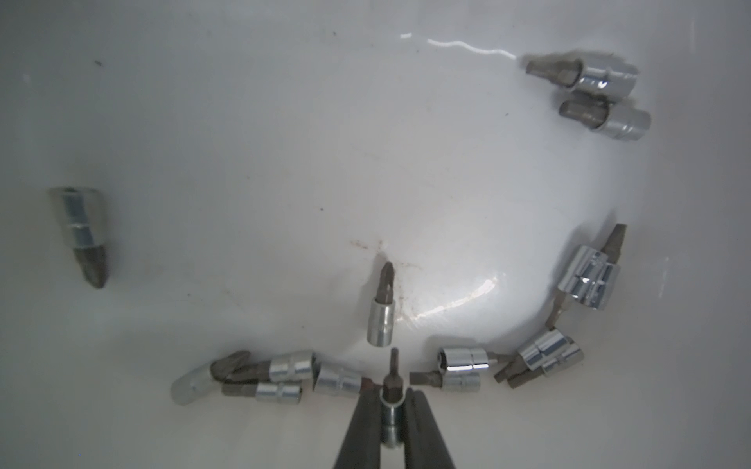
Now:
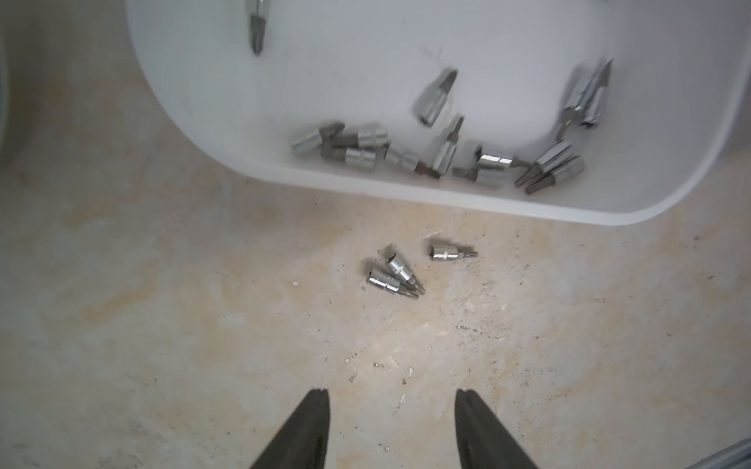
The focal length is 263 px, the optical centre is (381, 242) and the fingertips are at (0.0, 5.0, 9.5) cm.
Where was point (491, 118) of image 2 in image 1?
[457, 307]
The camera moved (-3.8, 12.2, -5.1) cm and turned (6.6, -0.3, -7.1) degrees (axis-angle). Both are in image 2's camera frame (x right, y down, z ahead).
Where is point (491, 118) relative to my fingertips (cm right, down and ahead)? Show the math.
In image 1: (457, 307)
Lens distortion: small
With the camera's turn undone = (457, 307) rotated by (-6.6, 0.3, 7.1) degrees = (451, 350)
Parallax in y = 350 - 118 = 232 px
Pixels from centre = 350 - 242 = 108 px
Depth = (focal length * move down - pixels from centre * move ahead) / parallax = (263 * 12.2 - 108 * (-5.1)) / 232 = (3208.6 - (-550.8)) / 232 = 3759.4 / 232 = 16.2 cm
Right of the camera ≈ 6.8 cm
Down from the camera ≈ -7.2 cm
Offset = (right, down, depth) - fingertips = (6.8, -7.2, 16.2) - (0.0, 5.0, 9.5) = (6.8, -12.2, 6.7) cm
If I closed now, would that point be between the fingertips? no
